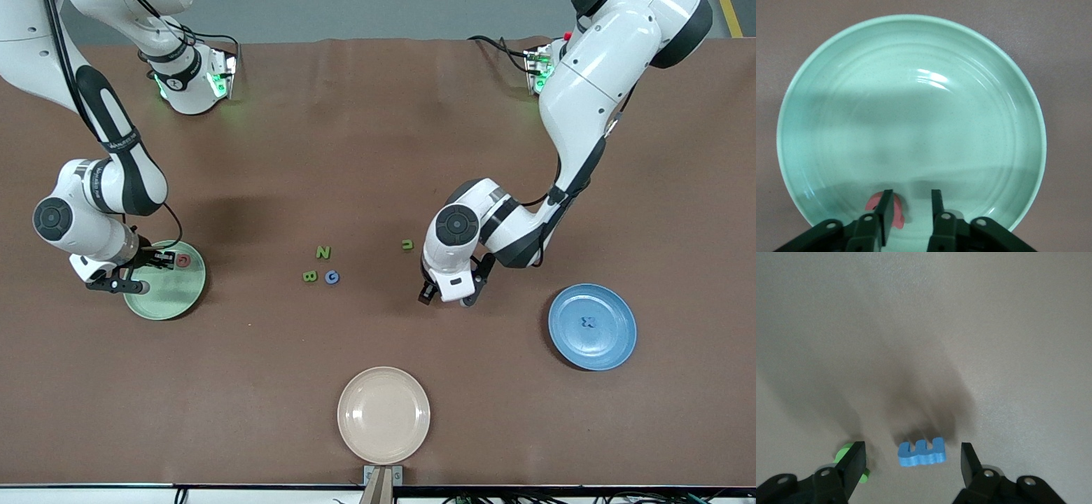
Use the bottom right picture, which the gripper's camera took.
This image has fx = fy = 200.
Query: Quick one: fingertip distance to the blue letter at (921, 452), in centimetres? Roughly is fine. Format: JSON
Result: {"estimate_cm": 2}
